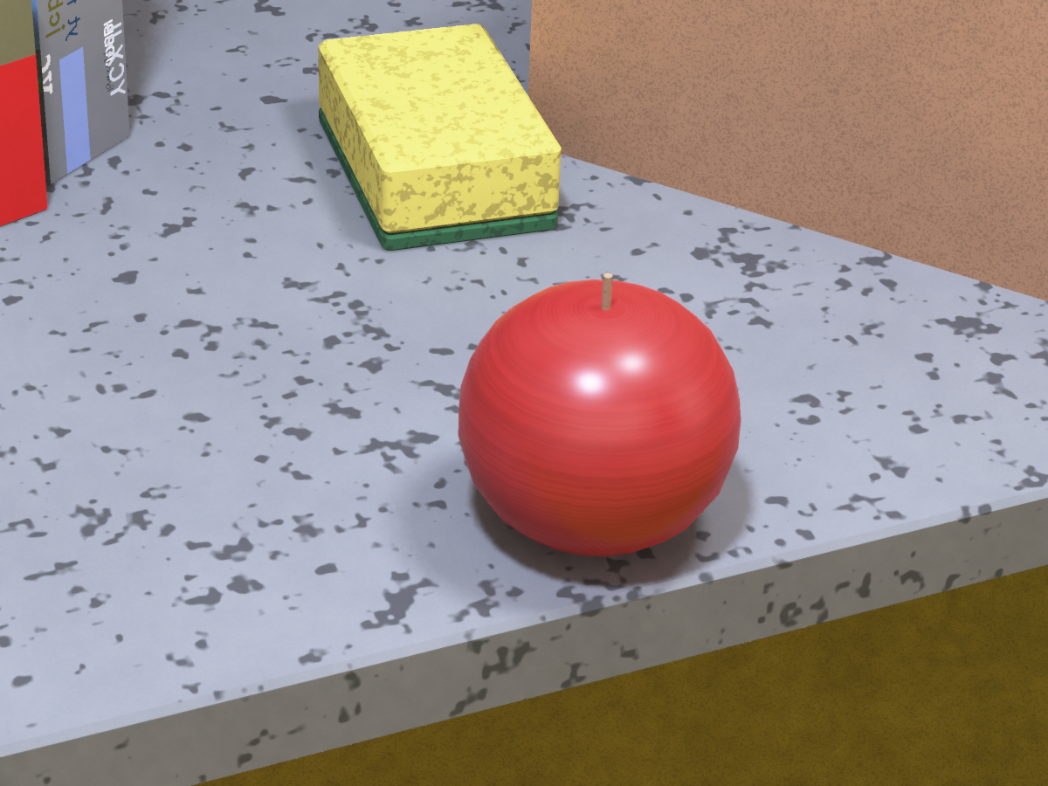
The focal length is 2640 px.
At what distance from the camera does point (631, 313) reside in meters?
0.706

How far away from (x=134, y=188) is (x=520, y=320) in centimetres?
22.9

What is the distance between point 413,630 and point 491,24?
0.360m

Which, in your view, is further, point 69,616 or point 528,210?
point 528,210

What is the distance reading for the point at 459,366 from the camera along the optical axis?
31.87 inches

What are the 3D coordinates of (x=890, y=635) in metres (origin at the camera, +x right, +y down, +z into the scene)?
(0.255, 0.169, 1.838)

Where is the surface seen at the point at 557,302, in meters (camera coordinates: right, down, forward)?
(0.009, -0.024, 0.711)

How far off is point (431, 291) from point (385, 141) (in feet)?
0.175

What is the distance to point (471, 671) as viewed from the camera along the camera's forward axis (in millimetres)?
712

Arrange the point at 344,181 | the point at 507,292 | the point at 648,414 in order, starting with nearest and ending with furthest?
the point at 648,414
the point at 507,292
the point at 344,181

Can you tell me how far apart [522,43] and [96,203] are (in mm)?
190

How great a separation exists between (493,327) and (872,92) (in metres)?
0.190

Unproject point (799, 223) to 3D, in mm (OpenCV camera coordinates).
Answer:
(92, -57, 885)

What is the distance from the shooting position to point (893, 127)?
0.849 m

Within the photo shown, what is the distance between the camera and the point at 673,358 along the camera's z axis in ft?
2.291

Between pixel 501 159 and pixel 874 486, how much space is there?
17.5 centimetres

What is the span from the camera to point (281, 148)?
0.917m

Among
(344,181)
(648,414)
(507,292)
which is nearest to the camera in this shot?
(648,414)

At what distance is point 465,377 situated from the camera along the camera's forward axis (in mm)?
724

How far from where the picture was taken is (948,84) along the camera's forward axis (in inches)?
32.72

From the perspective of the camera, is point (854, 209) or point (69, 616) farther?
point (854, 209)

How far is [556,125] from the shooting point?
3.002ft
